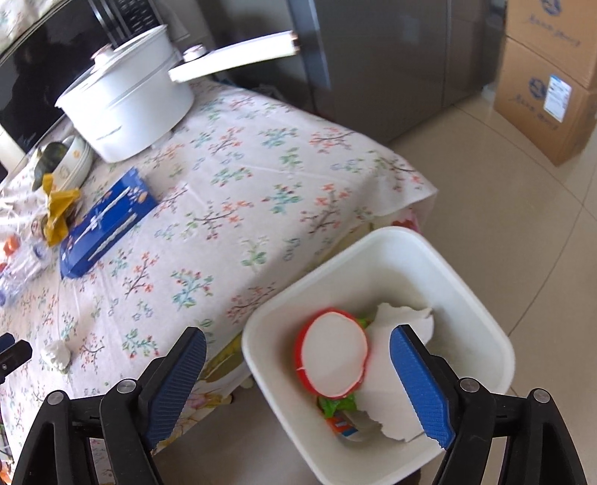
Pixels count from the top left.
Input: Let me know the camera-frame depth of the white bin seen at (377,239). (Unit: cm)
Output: It's roughly 28.2 cm from the lens.
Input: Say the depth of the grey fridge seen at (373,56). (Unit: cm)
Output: I'd say 41.3 cm.
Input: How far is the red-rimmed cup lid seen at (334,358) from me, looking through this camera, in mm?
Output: I'd estimate 323 mm.
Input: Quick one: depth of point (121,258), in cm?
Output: 29.1 cm, roughly.
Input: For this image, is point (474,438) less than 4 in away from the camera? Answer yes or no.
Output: Yes.
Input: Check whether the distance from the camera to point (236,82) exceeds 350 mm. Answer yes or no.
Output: Yes.
